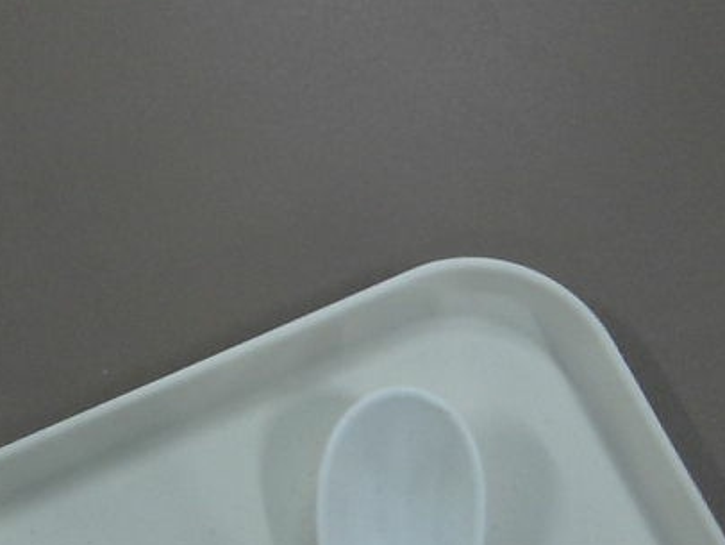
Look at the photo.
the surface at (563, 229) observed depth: 0.214m.
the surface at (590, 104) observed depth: 0.227m.
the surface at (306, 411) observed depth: 0.193m.
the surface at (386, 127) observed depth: 0.221m.
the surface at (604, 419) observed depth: 0.195m.
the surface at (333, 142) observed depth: 0.218m.
